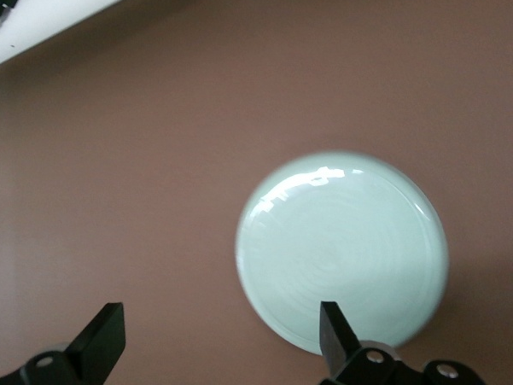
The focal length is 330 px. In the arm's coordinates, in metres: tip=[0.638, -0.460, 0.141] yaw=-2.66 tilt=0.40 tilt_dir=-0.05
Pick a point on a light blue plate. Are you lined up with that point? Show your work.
Light blue plate: pixel (337, 227)
Going straight down, the gripper lands at: (284, 269)
Offset right in the picture ≈ 0.046 m
Offset up in the picture ≈ 0.036 m
Picture right, in the arm's axes = (cos(yaw), sin(yaw)) = (cos(-2.66), sin(-2.66)) = (-0.886, -0.463)
Picture up, in the arm's axes = (-sin(yaw), cos(yaw)) = (0.463, -0.886)
Move = offset right × picture right + offset up × picture up = 0.046 × (-0.886, -0.463) + 0.036 × (0.463, -0.886) = (-0.024, -0.053) m
New position = tip + move = (0.638, -0.460) + (-0.024, -0.053) = (0.614, -0.513) m
Length of the move = √((-0.024)² + (-0.053)²) = 0.058 m
Lined up (within 0.02 m)? 0.058 ≥ 0.02, so no
